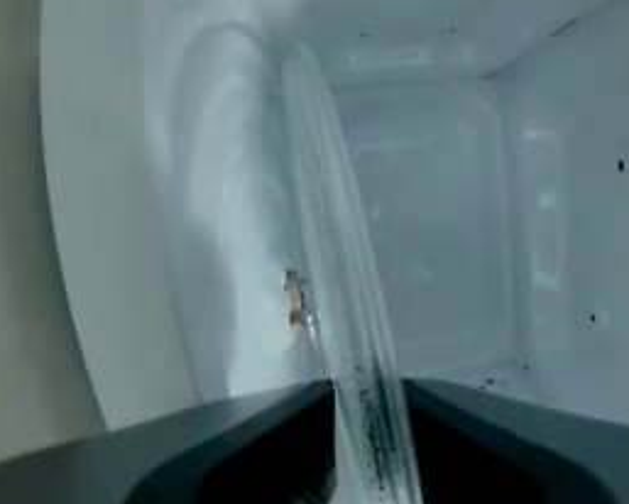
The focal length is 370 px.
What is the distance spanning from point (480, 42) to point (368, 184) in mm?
144

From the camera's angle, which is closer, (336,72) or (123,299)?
(123,299)

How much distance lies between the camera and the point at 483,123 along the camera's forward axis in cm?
27.7

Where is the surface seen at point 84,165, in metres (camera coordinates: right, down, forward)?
(-0.050, -0.017, 0.074)

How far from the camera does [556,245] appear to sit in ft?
0.80

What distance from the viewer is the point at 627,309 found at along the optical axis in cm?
17.4

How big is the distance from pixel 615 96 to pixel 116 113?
0.21 metres

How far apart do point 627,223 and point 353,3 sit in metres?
0.19

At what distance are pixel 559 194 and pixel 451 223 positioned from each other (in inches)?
3.76

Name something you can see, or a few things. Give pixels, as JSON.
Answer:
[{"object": "clear glass turntable plate", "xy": [341, 245]}]

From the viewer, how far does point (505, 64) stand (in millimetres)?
235

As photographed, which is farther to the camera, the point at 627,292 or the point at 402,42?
the point at 402,42

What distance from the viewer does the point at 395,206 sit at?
305mm

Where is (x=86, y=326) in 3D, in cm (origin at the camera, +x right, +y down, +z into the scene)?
(-5.2, 1.8, 8.1)

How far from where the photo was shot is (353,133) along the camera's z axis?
297mm

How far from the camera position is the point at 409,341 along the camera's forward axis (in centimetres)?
32.7

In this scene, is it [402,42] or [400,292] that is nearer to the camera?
[402,42]

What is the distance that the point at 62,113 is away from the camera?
71 mm
